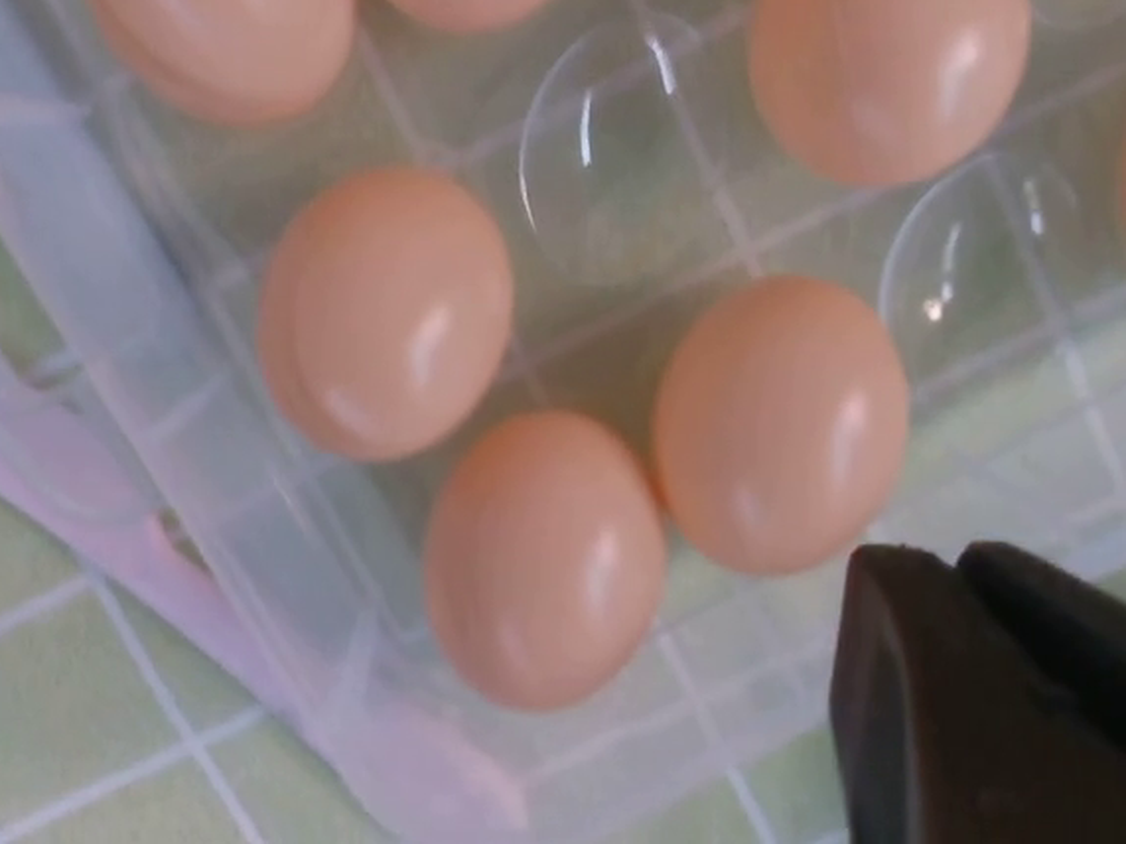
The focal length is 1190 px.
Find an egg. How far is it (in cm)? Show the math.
Position in the image: (781, 421)
Edge pixels: (779, 277), (779, 574)
Span in pixels = 574 - 277 = 297 px
Physical span ~ 4.8 cm
Depth = focal length * physical span / span in pixels = 1190 * 4.8 / 297 = 19.2 cm
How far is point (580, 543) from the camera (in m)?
0.186
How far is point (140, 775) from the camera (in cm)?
23.0
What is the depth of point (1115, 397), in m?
0.217
